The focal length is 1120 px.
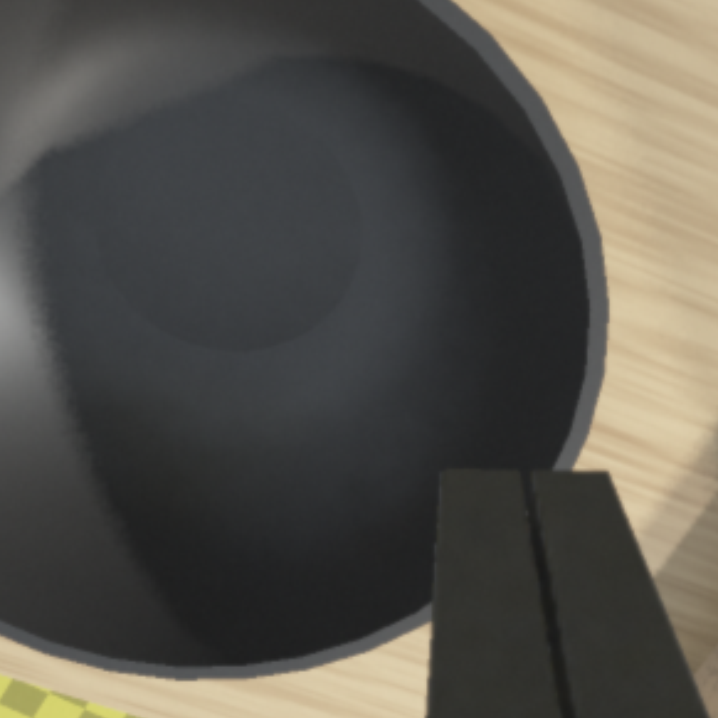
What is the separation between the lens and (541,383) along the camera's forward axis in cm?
19.2

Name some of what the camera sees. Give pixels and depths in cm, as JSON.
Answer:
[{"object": "bowl", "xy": [166, 277], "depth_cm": 22.4}]

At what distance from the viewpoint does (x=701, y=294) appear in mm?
224

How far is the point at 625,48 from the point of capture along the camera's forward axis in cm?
20.3

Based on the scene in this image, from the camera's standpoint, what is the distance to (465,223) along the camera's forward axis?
0.20m

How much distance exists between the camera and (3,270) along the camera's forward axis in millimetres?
218

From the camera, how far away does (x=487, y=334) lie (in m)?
0.21

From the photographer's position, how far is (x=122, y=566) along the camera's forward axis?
0.22 meters
